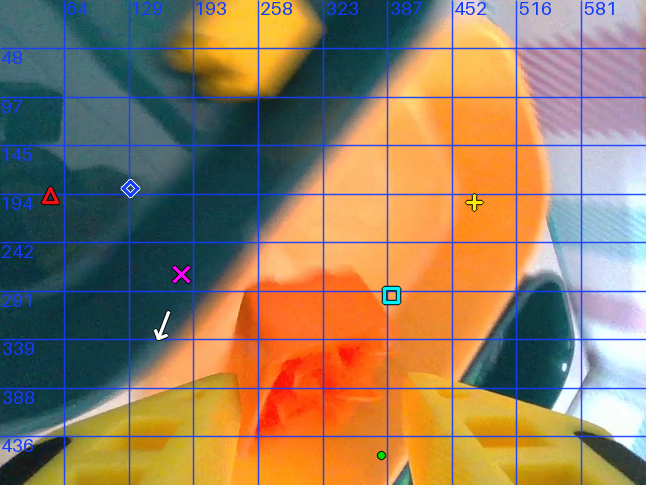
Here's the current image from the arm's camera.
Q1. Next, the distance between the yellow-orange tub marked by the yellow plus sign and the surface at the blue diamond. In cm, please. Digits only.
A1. 21.5

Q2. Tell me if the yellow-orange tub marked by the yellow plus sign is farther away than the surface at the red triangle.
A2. yep

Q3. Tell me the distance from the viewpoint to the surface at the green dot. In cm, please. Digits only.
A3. 22.4

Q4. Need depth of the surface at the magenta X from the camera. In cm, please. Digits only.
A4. 13.3

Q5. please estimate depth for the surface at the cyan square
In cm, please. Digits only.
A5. 27.0

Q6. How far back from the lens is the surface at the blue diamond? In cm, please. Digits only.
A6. 15.8

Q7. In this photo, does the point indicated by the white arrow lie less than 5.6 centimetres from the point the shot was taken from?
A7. nope

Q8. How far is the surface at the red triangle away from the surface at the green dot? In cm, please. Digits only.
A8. 20.8

